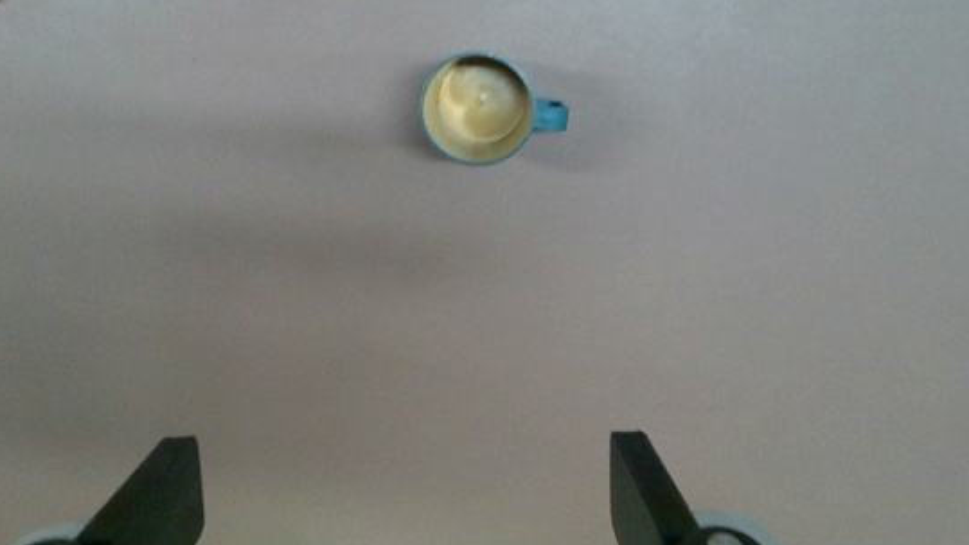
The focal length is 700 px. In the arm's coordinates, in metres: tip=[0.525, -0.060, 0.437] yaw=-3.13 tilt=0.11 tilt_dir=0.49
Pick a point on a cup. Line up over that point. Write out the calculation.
Cup: at (480, 110)
Where the gripper would land: (490, 173)
Error right in the picture ≈ -0.007 m
Error up in the picture ≈ 0.054 m
Picture right, in the arm's axes = (cos(yaw), sin(yaw)) = (cos(-3.13), sin(-3.13)) = (-1.000, -0.012)
Picture up, in the arm's axes = (-sin(yaw), cos(yaw)) = (0.012, -1.000)
Move = error right · picture right + error up · picture up = -0.007 · (-1.000, -0.012) + 0.054 · (0.012, -1.000) = (0.008, -0.054) m
Target = tip + move = (0.525, -0.060) + (0.008, -0.054) = (0.533, -0.114) m
Length of the move = √(0.008² + (-0.054)²) = 0.055 m
Lined up to begin with (within 0.02 m)? 0.055 ≥ 0.02, so no
